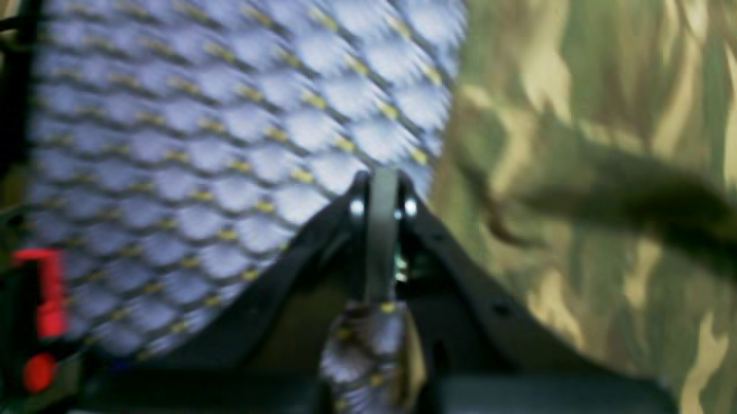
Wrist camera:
Q: i need the depth for the spot at pixel (251, 216)
1: 33cm
2: 17cm
3: 9cm
4: 64cm
A: 2
Q: The spot at pixel (228, 180) — depth?
1: 25cm
2: 17cm
A: 2
Q: Depth estimate for the spot at pixel (553, 312), please.
1: 4cm
2: 6cm
3: 10cm
4: 15cm
A: 4
Q: The spot at pixel (457, 232): less than 7cm from camera?
1: No
2: Yes
A: 1
